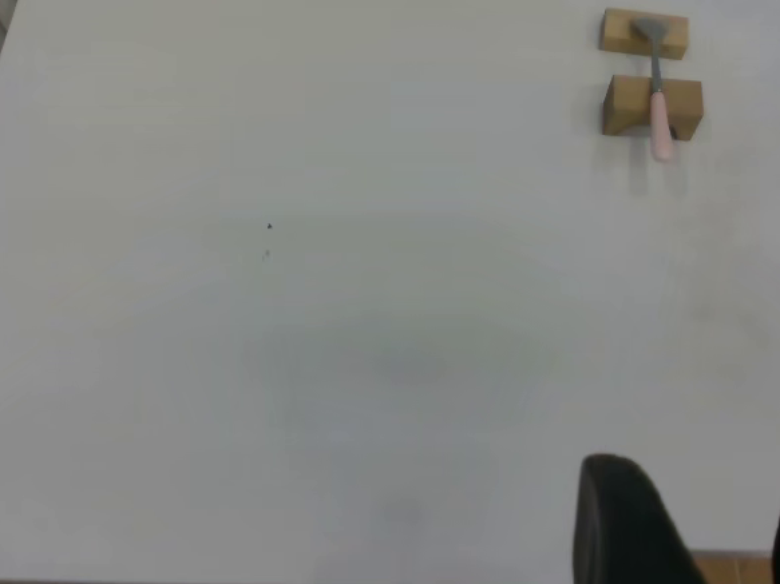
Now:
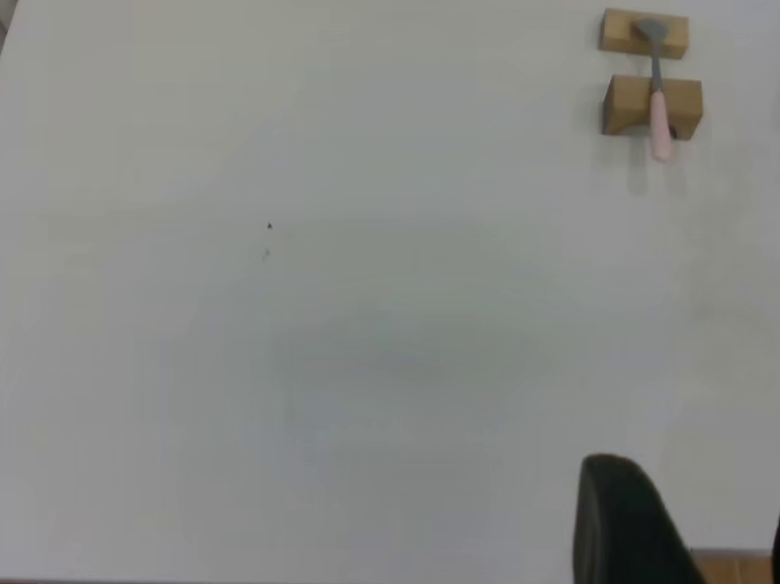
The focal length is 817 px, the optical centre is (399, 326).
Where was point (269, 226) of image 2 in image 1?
[269, 227]
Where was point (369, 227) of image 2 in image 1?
[369, 228]
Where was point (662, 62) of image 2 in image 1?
[662, 62]
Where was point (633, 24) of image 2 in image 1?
[632, 24]
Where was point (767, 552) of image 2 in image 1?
[766, 553]
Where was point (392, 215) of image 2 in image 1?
[392, 216]
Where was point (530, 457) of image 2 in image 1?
[529, 458]
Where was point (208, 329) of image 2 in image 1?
[206, 329]
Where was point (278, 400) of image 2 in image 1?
[277, 400]
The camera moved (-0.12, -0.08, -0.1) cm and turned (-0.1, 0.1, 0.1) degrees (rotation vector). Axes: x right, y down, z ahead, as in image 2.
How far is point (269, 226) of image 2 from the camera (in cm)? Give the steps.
Same point in image 1: (269, 227)
Lens distortion: small
Without the rotation = (269, 227) rotated by (0.1, -0.1, -0.1) degrees = (267, 226)
Shift in x = 267 - 269 = -2 px, too small to triangulate
Estimated depth ≈ 55.0 cm
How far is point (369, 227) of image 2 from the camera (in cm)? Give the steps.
Same point in image 1: (369, 228)
Lens distortion: small
Without the rotation = (369, 228) rotated by (0.1, -0.1, -0.1) degrees = (367, 227)
Shift in x = 367 - 369 = -2 px, too small to triangulate
Estimated depth ≈ 54.9 cm
